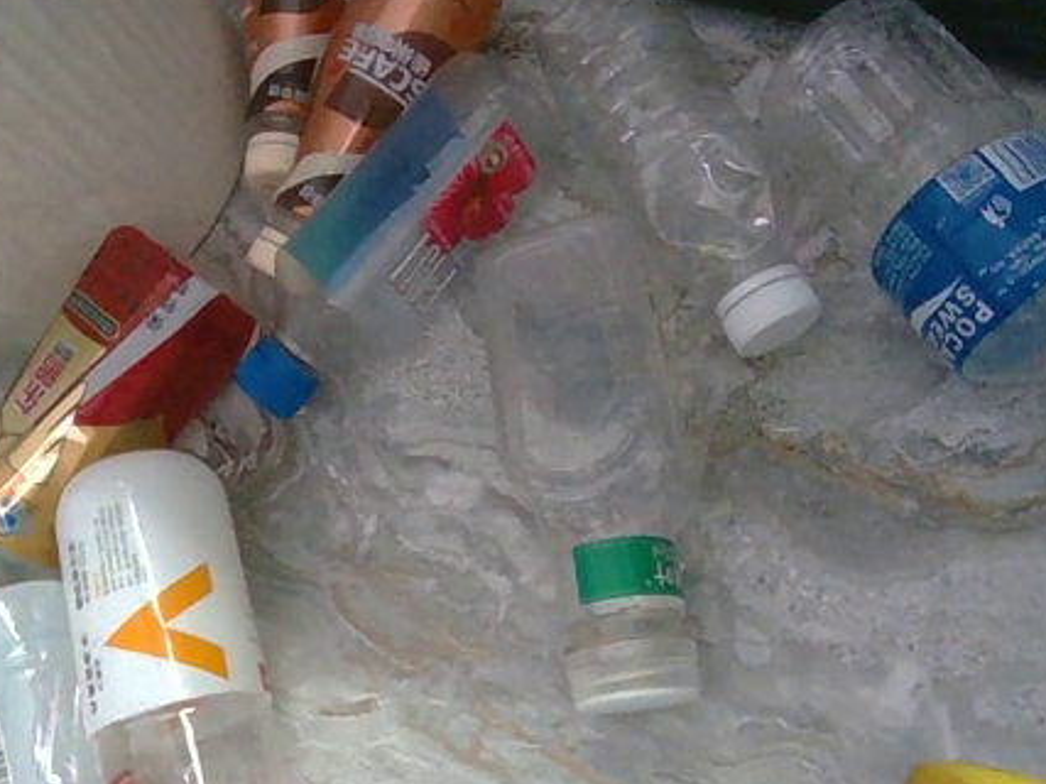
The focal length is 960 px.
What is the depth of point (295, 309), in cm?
38.6
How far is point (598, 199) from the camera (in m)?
0.393
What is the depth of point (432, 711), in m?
0.351
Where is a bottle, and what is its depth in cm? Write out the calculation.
Position in the image: (594, 454)
Opposite edges: (548, 227), (651, 706)
Span in pixels = √((651 - 548)² + (706 - 227)²) = 490 px
True span ≈ 16.1 cm
Distance from the camera = focal length · true span / span in pixels = 960 · 16.1 / 490 = 31.5 cm
